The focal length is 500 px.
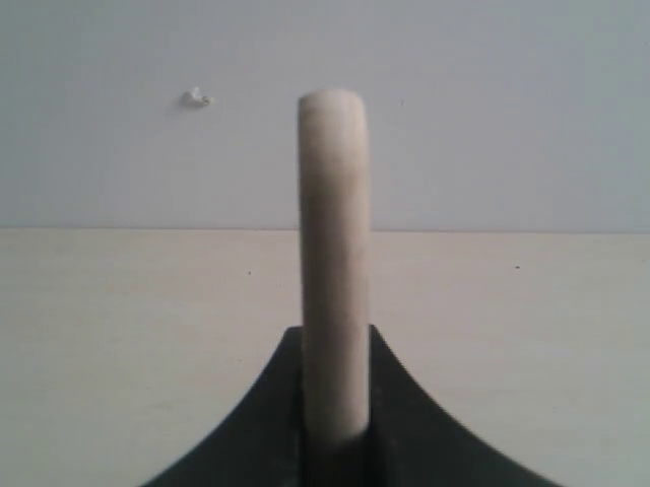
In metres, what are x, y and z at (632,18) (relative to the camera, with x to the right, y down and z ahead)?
(0.241, -0.160, 0.393)

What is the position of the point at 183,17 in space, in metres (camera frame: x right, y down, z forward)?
(-0.110, -0.162, 0.397)

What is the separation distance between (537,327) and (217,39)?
0.328 meters

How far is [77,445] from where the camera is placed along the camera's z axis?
10.63 inches

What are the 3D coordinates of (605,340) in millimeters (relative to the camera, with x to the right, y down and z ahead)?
(193, 80, 346)

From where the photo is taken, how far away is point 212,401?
297 millimetres

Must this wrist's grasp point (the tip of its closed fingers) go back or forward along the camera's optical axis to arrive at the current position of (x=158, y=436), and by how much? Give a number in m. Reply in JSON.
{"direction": "forward", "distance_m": 0.155}

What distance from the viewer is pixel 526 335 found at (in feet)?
1.148

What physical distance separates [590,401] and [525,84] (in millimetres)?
251

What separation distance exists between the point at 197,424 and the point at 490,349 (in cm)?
19.2

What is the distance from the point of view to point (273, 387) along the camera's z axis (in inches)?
3.50

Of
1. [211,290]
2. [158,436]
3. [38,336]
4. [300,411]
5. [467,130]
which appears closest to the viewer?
[300,411]

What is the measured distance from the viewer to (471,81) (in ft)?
1.373

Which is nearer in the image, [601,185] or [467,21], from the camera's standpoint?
[467,21]

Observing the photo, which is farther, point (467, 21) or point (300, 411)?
point (467, 21)

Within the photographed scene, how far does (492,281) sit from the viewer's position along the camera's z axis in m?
0.407

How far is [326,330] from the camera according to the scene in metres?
0.075

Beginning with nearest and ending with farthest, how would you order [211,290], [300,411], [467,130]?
[300,411] → [211,290] → [467,130]

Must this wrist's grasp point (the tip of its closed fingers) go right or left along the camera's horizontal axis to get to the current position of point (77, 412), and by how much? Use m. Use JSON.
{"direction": "left", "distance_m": 0.142}

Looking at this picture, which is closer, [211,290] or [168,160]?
[211,290]

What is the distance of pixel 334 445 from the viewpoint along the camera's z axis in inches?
3.11

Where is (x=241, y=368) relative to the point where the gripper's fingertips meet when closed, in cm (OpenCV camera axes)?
(-5.4, 5.9, 20.0)

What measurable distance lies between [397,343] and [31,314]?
26.5 cm

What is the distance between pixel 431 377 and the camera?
1.031 feet

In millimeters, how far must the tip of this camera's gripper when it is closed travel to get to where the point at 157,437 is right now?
198

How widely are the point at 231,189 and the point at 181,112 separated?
81 mm

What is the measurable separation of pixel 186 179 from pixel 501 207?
29.4 centimetres
